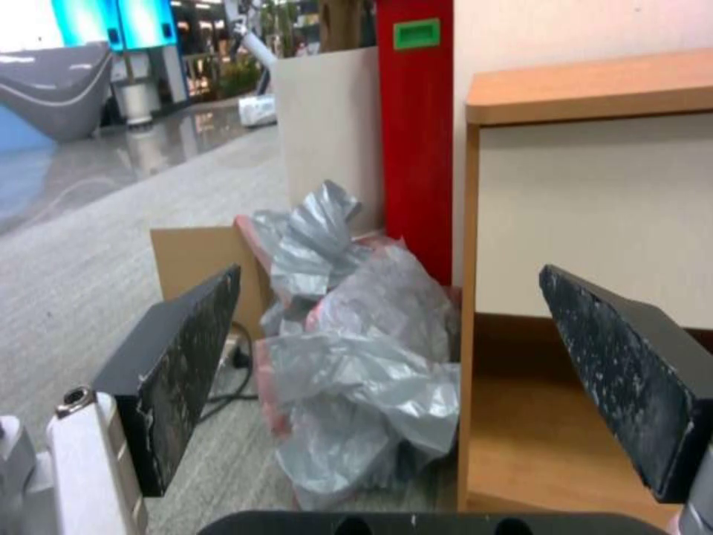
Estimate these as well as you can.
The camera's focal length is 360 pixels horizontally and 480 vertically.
how far away is pixel column 598, row 214 from the camera in this shot
Use m.
The range from the camera to pixel column 598, row 214 is 0.32 meters.
Does the camera see pixel column 65, row 131 at a greater distance than pixel column 21, row 357? Reply YES or NO.
YES
Which is closest to the camera between pixel column 22, row 220 and pixel column 135, row 234?
In this photo, of pixel column 22, row 220 and pixel column 135, row 234, the one closer to the camera is pixel column 135, row 234.
